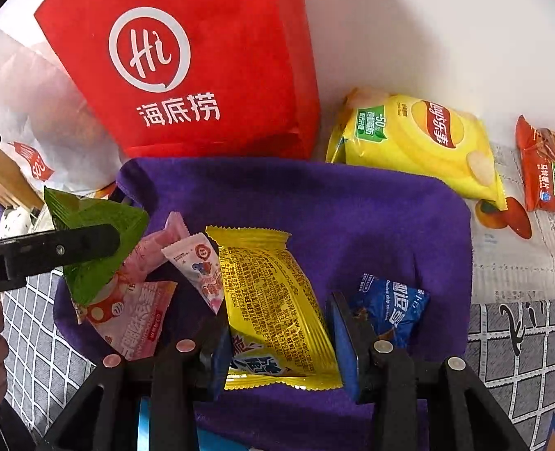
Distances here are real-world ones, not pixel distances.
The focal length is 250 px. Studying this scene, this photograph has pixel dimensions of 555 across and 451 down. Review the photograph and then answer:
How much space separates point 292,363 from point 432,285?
115 millimetres

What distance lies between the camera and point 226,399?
144 millimetres

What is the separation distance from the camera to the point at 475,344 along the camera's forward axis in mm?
127

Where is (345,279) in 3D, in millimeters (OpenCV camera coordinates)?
(49, 39, 176)

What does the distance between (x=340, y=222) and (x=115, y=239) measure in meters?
0.163

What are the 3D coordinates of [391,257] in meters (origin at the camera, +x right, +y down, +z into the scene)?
(0.085, 0.023, 0.176)

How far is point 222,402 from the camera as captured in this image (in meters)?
0.143

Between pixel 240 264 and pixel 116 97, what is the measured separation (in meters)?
0.220

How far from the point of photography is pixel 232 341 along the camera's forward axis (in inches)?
3.61

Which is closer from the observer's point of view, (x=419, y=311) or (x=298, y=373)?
(x=298, y=373)

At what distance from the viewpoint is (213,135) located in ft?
0.702

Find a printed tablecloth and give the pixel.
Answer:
(526, 249)

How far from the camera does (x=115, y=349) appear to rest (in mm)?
142

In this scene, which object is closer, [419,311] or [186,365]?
[186,365]

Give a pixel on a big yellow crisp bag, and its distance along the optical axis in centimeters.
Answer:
(415, 139), 19.2 centimeters

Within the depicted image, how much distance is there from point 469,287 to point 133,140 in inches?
13.55

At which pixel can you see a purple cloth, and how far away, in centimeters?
(320, 208), 21.0 centimeters

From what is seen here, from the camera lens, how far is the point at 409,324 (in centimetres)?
13.5

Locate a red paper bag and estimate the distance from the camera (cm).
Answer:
(197, 57), 14.6 cm

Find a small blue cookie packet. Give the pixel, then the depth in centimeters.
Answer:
[394,308], 14.1 centimeters

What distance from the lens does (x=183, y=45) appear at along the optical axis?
0.138 m

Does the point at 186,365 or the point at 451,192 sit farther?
the point at 451,192

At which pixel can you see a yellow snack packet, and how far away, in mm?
[271,304], 97 mm
